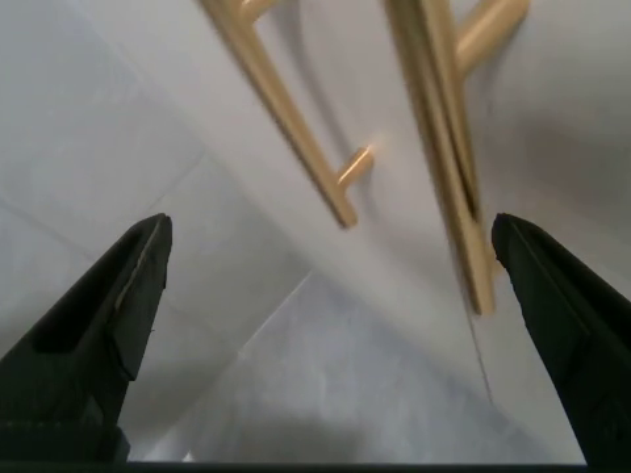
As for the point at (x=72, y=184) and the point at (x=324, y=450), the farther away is the point at (x=324, y=450).
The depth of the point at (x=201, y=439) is 84.0 centimetres.
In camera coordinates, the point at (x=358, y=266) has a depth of 47.3 centimetres.
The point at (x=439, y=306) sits 37.1 centimetres from the camera.
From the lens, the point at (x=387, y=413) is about 71.0 centimetres away.
